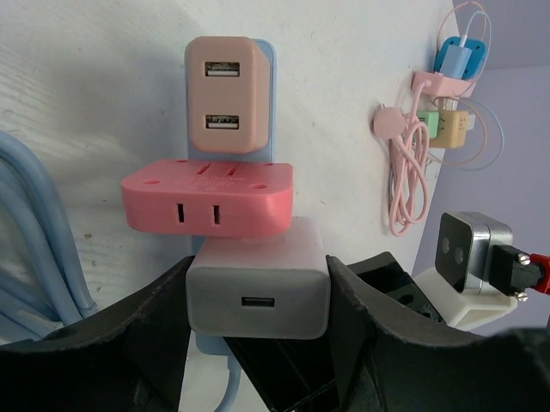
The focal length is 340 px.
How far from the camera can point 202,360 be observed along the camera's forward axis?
256mm

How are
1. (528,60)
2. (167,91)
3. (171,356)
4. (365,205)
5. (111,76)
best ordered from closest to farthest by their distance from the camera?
(171,356) < (111,76) < (167,91) < (365,205) < (528,60)

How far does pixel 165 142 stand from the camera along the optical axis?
201 millimetres

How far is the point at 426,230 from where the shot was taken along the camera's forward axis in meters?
0.719

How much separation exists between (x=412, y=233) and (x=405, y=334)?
0.582 metres

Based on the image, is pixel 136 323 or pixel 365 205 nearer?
pixel 136 323

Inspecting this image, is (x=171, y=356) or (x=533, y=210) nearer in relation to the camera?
(x=171, y=356)

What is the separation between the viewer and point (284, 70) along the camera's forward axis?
27.0 centimetres

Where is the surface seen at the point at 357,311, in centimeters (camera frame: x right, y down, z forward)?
(2.0, 2.7, 8.8)

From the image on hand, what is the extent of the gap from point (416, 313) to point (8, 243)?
17.0 cm

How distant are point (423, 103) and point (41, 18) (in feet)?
1.642

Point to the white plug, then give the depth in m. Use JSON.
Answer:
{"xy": [256, 276], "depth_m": 0.118}

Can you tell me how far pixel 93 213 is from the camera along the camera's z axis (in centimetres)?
17.5

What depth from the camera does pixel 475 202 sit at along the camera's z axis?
68.2 cm

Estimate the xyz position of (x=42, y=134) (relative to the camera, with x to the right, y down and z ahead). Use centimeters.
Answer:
(-10.9, -3.4, 15.2)

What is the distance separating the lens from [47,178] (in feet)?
0.500

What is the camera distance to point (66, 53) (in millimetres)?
154

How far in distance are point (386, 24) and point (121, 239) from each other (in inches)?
14.84
